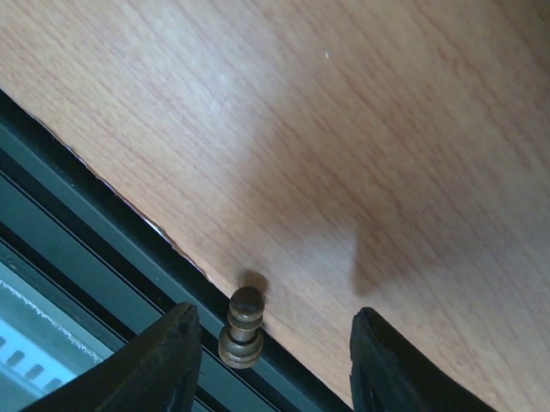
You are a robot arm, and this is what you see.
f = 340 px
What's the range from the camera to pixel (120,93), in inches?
3.5 in.

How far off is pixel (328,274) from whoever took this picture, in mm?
102 mm.

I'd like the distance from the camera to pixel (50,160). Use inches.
4.2 in.

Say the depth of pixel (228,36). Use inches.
3.1 in.

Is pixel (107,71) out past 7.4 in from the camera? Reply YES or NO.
NO.

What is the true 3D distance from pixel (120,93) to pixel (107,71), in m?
0.006 m.

